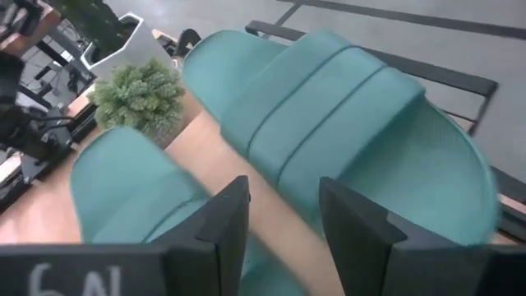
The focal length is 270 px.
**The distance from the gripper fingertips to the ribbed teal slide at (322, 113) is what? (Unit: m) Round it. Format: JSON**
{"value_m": 0.05}

